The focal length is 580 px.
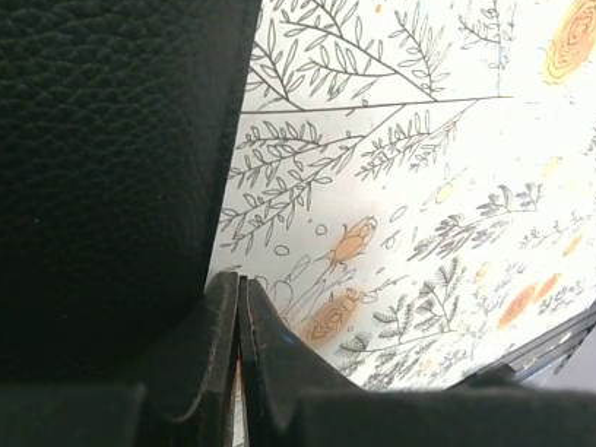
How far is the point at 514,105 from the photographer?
0.715 feet

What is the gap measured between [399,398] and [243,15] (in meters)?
0.09

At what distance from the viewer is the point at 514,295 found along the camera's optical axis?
376 millimetres

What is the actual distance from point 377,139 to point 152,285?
0.267ft

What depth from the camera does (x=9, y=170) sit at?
84 millimetres

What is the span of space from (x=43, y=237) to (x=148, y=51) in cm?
3.6

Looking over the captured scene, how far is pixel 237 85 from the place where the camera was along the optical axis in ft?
0.39

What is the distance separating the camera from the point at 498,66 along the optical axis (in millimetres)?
192

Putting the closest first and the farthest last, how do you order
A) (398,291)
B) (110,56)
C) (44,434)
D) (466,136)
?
(44,434)
(110,56)
(466,136)
(398,291)

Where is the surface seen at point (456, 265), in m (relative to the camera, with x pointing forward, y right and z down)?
(0.274, 0.073, 0.019)

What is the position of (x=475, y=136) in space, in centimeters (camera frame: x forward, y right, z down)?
(21.1, 6.3, -3.1)

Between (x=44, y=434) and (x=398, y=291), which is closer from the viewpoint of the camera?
(x=44, y=434)

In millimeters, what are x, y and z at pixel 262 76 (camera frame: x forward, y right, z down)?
(125, -8, -32)

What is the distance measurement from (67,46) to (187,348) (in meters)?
0.05

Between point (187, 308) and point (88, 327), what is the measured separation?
3.1 centimetres

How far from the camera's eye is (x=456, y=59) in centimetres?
17.4

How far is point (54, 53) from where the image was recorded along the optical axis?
8.0 cm

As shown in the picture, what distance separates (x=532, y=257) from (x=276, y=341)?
0.949 ft

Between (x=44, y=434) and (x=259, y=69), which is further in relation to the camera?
(x=259, y=69)

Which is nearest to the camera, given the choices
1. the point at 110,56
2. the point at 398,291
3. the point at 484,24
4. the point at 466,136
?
the point at 110,56

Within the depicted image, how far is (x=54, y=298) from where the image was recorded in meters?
0.10

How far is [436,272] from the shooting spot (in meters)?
0.26

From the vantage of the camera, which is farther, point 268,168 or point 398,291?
point 398,291
